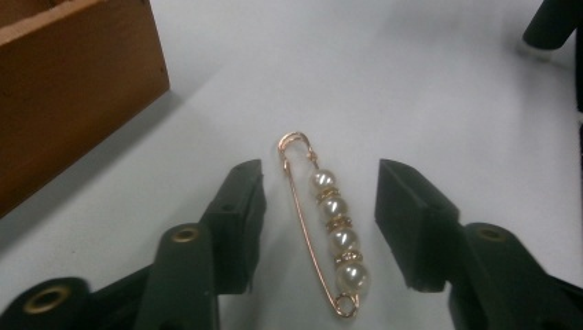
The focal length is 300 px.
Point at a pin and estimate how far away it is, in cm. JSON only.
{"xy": [352, 278], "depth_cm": 10.1}
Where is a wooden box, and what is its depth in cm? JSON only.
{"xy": [84, 74], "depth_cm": 10.5}
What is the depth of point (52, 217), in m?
0.106
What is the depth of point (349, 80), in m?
0.170
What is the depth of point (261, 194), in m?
0.094
